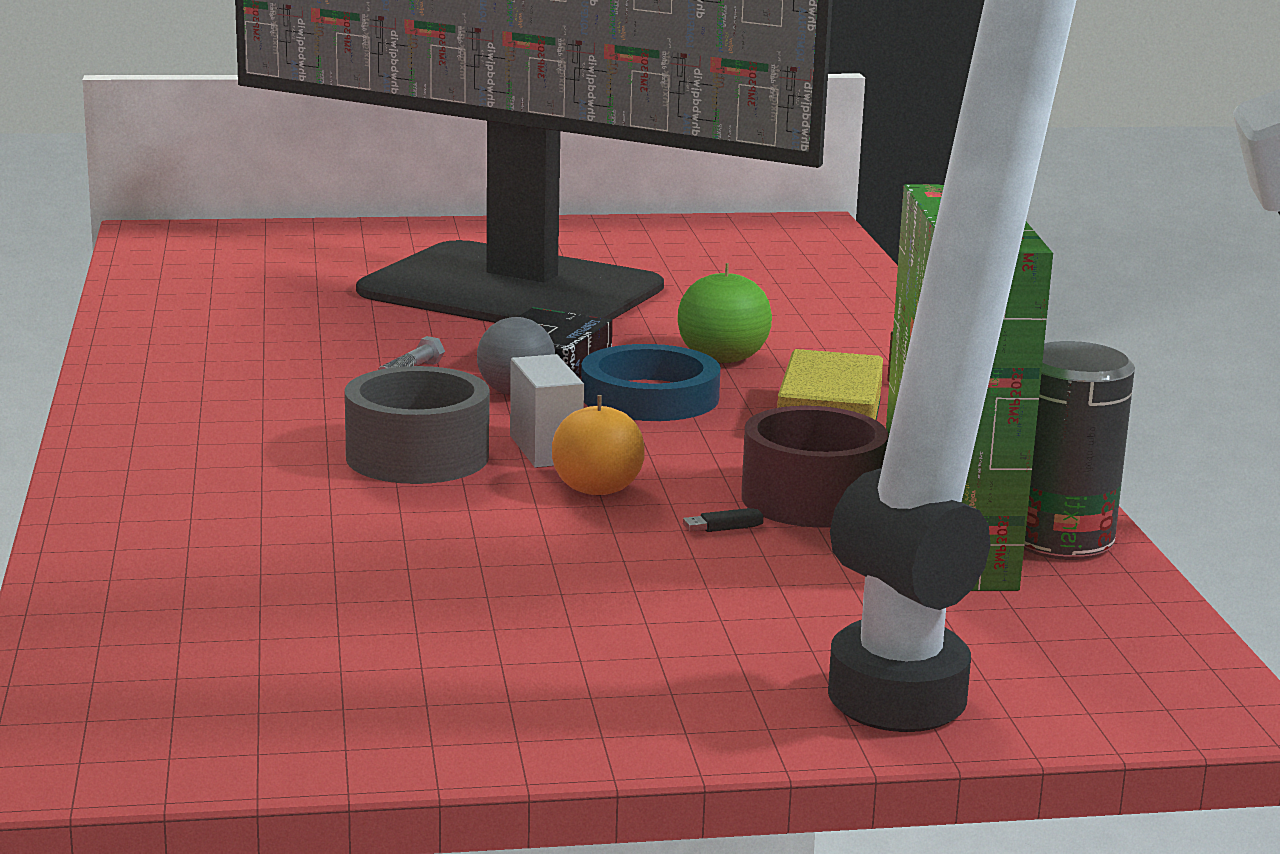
Query: Estimate, in the real 3D scene, the distance from the bolt located at (x=420, y=355) to pixel (x=1131, y=440). Give it in metres.
Result: 2.55 metres
Query: Guess how far the ball located at (x=508, y=347) is from the lens. Give it in metres.
Result: 1.56 metres
Query: How far away from the viewer does the box located at (x=541, y=403) sit (metres)?
Result: 1.44 metres
Query: Please tell me the depth of the bolt located at (x=420, y=355) as seen from the camera. Give it in metres.
Result: 1.63 metres
